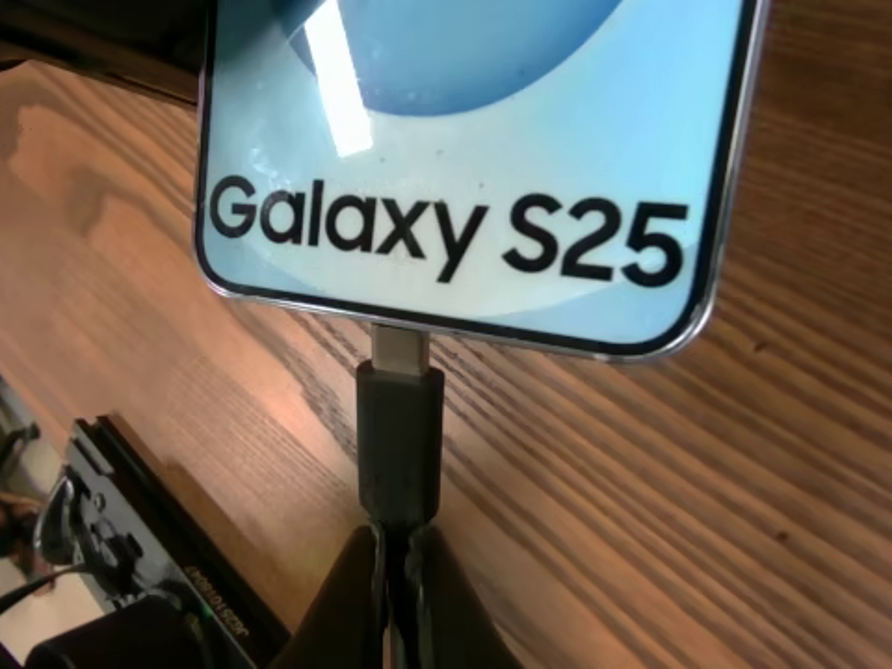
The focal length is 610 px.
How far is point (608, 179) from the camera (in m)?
0.065
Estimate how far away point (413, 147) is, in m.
0.074
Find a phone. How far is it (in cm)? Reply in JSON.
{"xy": [469, 151], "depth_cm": 7.1}
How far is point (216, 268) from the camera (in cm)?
8.8
